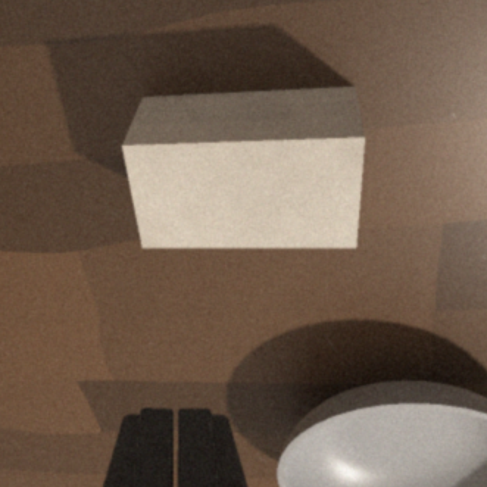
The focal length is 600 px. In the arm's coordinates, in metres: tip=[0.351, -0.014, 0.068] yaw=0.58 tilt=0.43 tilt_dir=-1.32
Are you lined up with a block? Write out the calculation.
Block: pixel (247, 169)
Going straight down, the gripper lands at: (218, 190)
Offset right in the picture ≈ 0.009 m
Offset up in the picture ≈ 0.008 m
Picture right, in the arm's axes = (cos(yaw), sin(yaw)) = (cos(0.58), sin(0.58)) = (0.836, 0.548)
Picture up, in the arm's axes = (-sin(yaw), cos(yaw)) = (-0.548, 0.836)
Move = offset right · picture right + offset up · picture up = 0.009 · (0.836, 0.548) + 0.008 · (-0.548, 0.836) = (0.003, 0.012) m
Goal = tip + move = (0.351, -0.014) + (0.003, 0.012) = (0.354, -0.002) m
Distance to move = √(0.003² + 0.012²) = 0.012 m
Lined up (within 0.02 m)? 0.012 < 0.02, so yes
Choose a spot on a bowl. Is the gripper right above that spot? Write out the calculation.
Bowl: pixel (415, 465)
Going straight down, the gripper lands at: (218, 190)
Offset right in the picture ≈ 0.099 m
Offset up in the picture ≈ -0.166 m
Picture right, in the arm's axes = (cos(yaw), sin(yaw)) = (cos(0.58), sin(0.58)) = (0.836, 0.548)
Picture up, in the arm's axes = (-sin(yaw), cos(yaw)) = (-0.548, 0.836)
Move = offset right · picture right + offset up · picture up = 0.099 · (0.836, 0.548) + (-0.166) · (-0.548, 0.836) = (0.174, -0.085) m
Goal = tip + move = (0.351, -0.014) + (0.174, -0.085) = (0.525, -0.099) m
Distance to move = √(0.174² + (-0.085)²) = 0.194 m
Lined up (within 0.02 m)? 0.194 ≥ 0.02, so no
